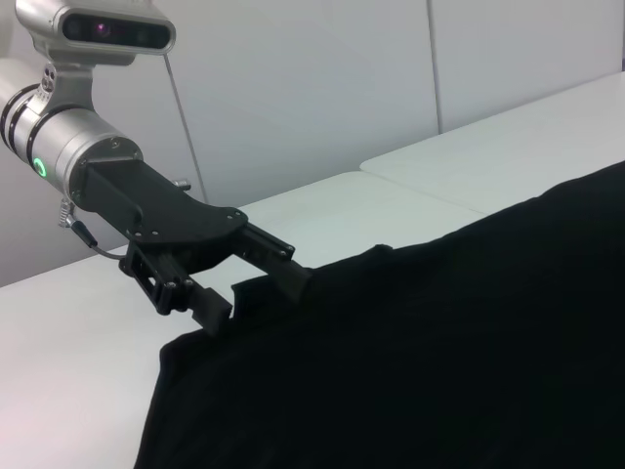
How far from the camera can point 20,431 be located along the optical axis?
44.3 cm

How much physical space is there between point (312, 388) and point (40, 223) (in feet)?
1.63

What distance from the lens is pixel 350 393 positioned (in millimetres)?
410

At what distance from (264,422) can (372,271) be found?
0.697ft

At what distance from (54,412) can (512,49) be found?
86.3 centimetres

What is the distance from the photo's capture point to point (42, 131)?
1.332 ft

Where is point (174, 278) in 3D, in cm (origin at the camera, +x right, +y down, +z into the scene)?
(-8.3, 2.5, 33.9)

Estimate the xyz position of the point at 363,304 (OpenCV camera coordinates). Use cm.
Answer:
(4.0, 6.0, 51.6)

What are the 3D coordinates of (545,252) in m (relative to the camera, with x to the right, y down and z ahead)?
(0.206, 0.015, 0.541)

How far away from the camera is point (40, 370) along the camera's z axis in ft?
1.69

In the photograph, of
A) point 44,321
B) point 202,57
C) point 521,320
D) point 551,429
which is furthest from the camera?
point 202,57

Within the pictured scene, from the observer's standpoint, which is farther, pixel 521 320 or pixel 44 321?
pixel 44 321

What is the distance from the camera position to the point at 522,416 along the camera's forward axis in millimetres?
364

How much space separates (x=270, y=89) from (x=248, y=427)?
1.823 feet

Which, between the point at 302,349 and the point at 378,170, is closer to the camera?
the point at 302,349

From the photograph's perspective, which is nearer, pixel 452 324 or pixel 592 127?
pixel 452 324

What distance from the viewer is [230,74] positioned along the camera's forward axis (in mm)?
807

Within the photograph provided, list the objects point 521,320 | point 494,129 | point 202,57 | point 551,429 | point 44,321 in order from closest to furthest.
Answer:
point 551,429 < point 521,320 < point 44,321 < point 202,57 < point 494,129

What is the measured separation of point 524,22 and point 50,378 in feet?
2.86

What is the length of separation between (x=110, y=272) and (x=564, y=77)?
827 mm

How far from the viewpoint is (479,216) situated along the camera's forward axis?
0.65 m

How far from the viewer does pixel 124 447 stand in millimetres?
405

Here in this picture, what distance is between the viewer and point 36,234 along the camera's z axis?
757 mm
